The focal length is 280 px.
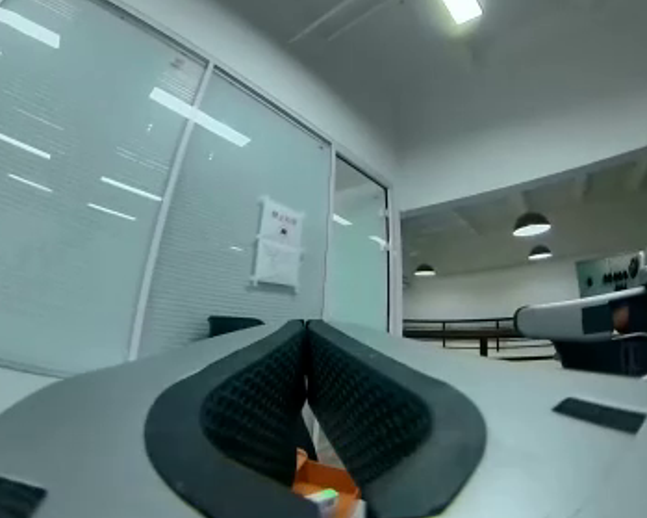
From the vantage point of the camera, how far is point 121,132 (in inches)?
41.39

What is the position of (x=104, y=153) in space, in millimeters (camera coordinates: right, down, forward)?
(-1006, -434, 1002)

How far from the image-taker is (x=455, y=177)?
2.832 meters

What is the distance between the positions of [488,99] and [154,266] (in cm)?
360.2

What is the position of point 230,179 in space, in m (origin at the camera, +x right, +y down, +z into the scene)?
(-0.544, -0.452, 1.529)

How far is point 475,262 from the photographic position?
6715 millimetres

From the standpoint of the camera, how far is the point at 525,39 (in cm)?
224.3

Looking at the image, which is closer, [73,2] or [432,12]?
[73,2]

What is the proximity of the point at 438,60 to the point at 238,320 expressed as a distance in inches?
139.28

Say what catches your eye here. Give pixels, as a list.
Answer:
- orange container (345, 505)

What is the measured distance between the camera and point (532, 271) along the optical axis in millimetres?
6056

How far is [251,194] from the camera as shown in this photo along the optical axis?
5.379 feet

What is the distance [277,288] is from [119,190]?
1.054 metres

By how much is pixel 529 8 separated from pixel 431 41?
1.201 m

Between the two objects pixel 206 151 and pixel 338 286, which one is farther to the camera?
pixel 338 286

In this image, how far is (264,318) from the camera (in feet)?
5.478

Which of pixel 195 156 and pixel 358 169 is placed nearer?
pixel 195 156

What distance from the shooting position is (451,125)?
2954 mm
